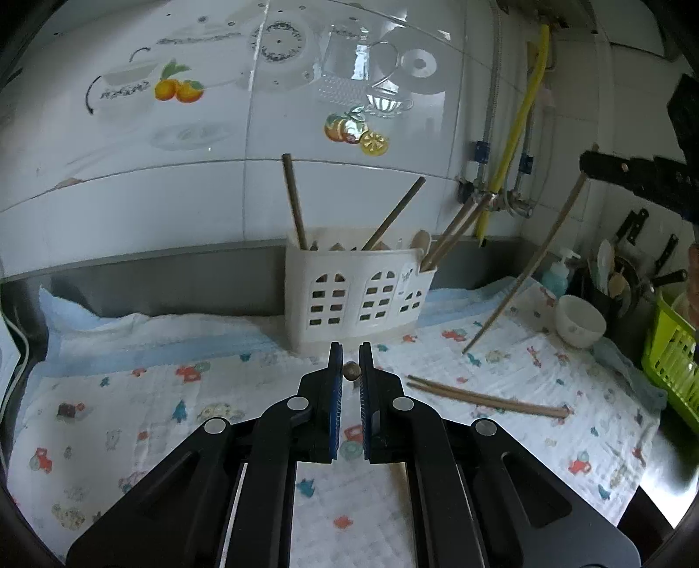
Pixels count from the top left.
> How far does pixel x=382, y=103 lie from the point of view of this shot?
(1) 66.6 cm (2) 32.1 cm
2
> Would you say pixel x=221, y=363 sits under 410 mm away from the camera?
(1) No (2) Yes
2
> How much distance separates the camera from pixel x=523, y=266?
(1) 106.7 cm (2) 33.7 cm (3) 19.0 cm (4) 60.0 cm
4
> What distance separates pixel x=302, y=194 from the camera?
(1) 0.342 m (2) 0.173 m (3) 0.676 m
1
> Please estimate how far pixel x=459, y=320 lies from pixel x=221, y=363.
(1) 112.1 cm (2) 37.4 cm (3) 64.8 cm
2
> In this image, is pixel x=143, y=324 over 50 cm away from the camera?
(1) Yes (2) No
2
